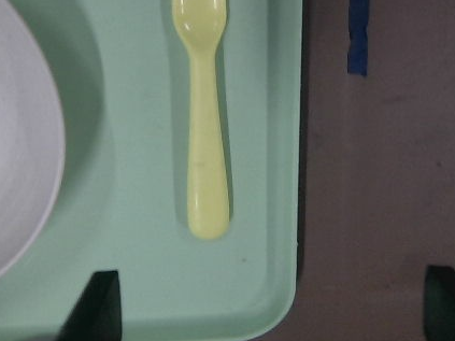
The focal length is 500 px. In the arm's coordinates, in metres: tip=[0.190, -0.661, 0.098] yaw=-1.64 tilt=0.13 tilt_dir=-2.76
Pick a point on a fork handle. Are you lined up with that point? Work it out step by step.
Fork handle: pixel (207, 181)
Spot straight below the gripper: (244, 170)
Offset right in the picture ≈ -0.020 m
Offset up in the picture ≈ -0.003 m
Picture right, in the arm's axes = (cos(yaw), sin(yaw)) = (cos(-1.64), sin(-1.64)) = (-0.069, -0.998)
Picture up, in the arm's axes = (-sin(yaw), cos(yaw)) = (0.998, -0.069)
Move = offset right · picture right + offset up · picture up = -0.020 · (-0.069, -0.998) + (-0.003) · (0.998, -0.069) = (-0.002, 0.020) m
New position = tip + move = (0.190, -0.661) + (-0.002, 0.020) = (0.188, -0.641) m
Length of the move = √((-0.002)² + 0.020²) = 0.02010 m
Lined up (within 0.02 m)? 0.02010 ≥ 0.02, so no
